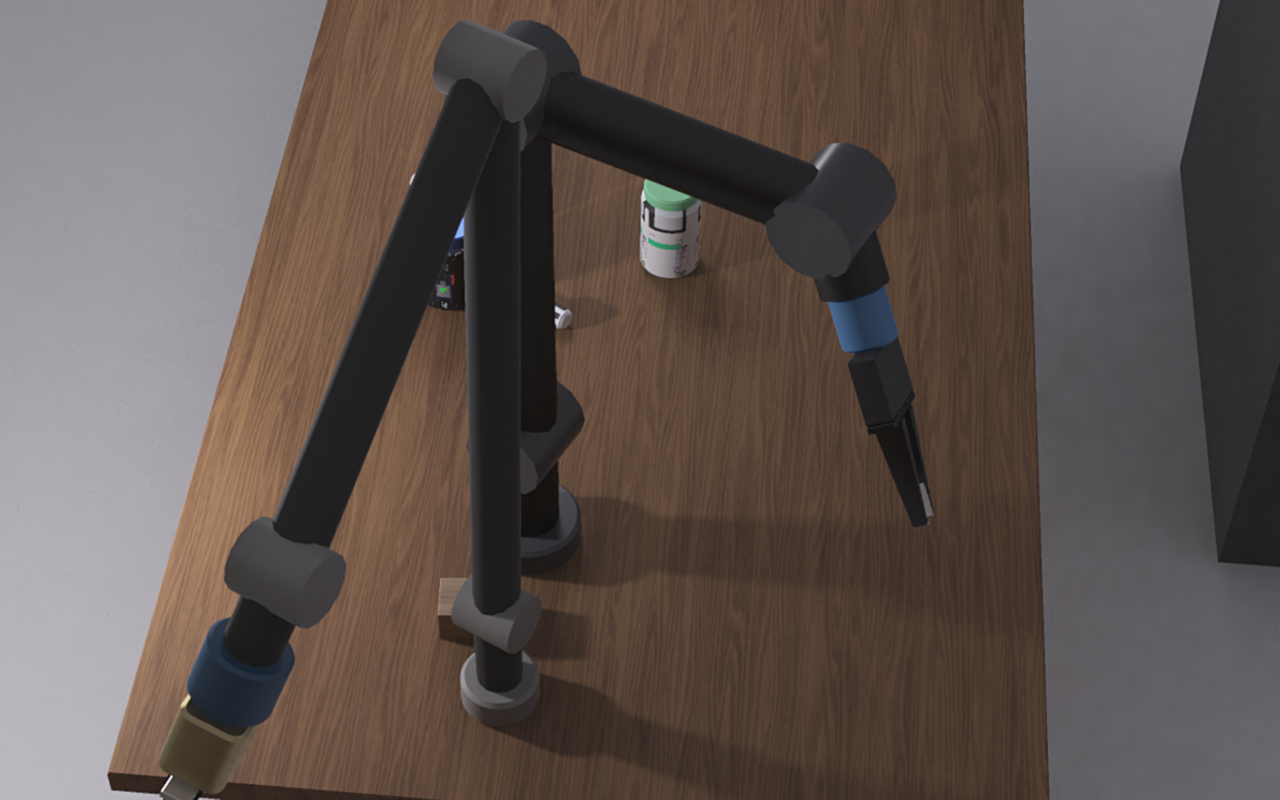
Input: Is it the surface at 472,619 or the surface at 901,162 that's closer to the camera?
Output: the surface at 472,619
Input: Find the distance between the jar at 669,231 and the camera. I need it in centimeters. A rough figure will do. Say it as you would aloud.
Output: two hundred fifty-nine centimetres
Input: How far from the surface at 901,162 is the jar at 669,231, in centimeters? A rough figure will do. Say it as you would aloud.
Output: thirty-five centimetres
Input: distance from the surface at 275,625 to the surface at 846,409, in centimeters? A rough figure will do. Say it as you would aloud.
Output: one hundred one centimetres
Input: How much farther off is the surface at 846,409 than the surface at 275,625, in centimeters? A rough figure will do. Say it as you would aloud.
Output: eighty-nine centimetres
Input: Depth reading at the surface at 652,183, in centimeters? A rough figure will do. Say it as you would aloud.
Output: two hundred fifty-nine centimetres
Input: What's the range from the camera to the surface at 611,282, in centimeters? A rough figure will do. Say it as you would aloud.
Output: two hundred sixty-five centimetres
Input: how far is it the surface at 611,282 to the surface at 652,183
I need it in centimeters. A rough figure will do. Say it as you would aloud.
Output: thirteen centimetres
